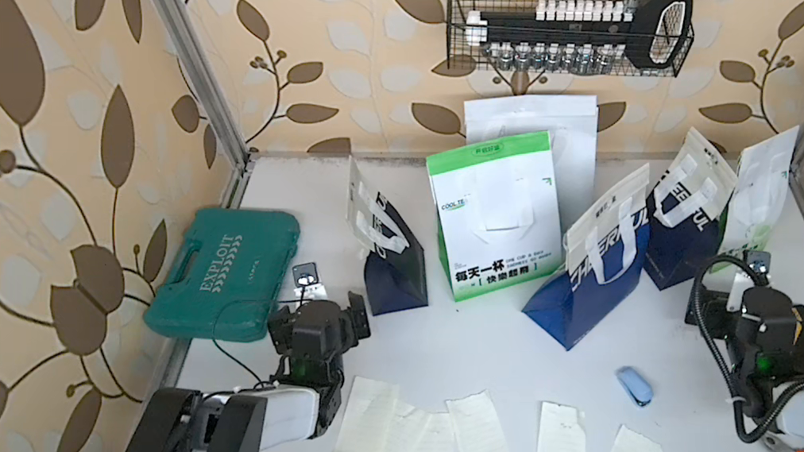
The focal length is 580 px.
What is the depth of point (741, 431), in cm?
66.5
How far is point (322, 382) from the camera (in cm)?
73.3
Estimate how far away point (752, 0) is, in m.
0.985
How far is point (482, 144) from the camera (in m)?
0.890
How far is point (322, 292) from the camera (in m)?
0.838
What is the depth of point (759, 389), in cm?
68.8
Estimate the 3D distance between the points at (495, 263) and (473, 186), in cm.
14.6
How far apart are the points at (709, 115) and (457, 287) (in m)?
0.634
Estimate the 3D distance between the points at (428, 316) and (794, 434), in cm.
57.6
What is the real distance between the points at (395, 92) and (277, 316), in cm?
50.7
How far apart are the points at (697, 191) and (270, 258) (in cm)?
71.6
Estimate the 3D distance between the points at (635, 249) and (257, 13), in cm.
76.0
